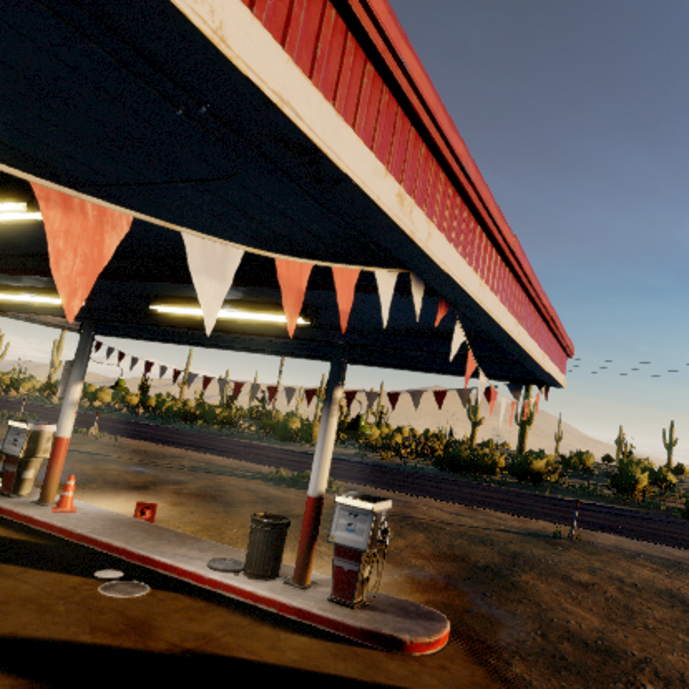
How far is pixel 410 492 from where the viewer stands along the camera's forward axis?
1932cm

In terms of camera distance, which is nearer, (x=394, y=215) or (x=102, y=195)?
(x=394, y=215)

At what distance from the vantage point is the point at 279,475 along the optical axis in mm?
18696

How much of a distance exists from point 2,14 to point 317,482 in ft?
24.2

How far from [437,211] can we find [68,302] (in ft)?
7.47

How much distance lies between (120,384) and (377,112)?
1180 centimetres

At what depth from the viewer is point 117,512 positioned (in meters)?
12.6

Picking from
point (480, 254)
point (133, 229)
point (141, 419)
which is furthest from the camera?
point (141, 419)

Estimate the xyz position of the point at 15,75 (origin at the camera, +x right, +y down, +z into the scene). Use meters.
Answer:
(-1.53, -1.27, 2.71)

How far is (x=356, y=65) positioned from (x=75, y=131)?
1778mm

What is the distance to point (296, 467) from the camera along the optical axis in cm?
2282

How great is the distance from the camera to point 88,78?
8.52 ft

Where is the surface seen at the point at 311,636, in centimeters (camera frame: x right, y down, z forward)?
(-39, 387, 720)

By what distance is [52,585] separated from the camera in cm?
803

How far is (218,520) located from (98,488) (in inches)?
151

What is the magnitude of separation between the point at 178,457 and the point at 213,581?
46.3 ft

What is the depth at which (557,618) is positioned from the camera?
858cm

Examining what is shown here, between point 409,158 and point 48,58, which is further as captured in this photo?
point 409,158

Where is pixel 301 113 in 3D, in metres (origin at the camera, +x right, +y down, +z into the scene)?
(-0.15, -0.87, 2.02)

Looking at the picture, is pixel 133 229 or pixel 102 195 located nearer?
pixel 102 195

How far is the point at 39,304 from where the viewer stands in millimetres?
13044

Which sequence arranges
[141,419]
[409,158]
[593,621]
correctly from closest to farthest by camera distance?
[409,158]
[593,621]
[141,419]

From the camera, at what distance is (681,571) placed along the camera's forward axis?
1183cm
